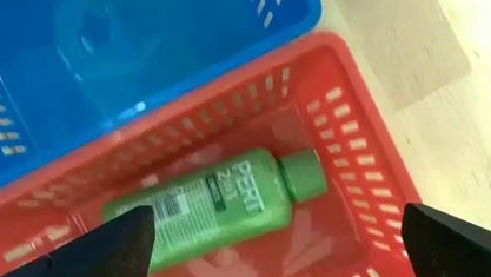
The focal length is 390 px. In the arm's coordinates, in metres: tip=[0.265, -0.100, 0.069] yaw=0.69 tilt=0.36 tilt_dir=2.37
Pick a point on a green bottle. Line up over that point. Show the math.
Green bottle: pixel (218, 205)
Spot straight below the gripper: (282, 205)
Offset right in the picture ≈ -0.026 m
Offset up in the picture ≈ 0.000 m
Picture right, in the arm's axes = (cos(yaw), sin(yaw)) = (cos(0.69), sin(0.69)) = (0.771, 0.637)
Picture up, in the arm's axes = (-sin(yaw), cos(yaw)) = (-0.637, 0.771)
Move = offset right · picture right + offset up · picture up = -0.026 · (0.771, 0.637) + 0.000 · (-0.637, 0.771) = (-0.020, -0.017) m
Target = tip + move = (0.265, -0.100) + (-0.020, -0.017) = (0.245, -0.117) m
Distance to move = √((-0.020)² + (-0.017)²) = 0.026 m
Lined up to begin with (within 0.02 m)? 0.026 ≥ 0.02, so no
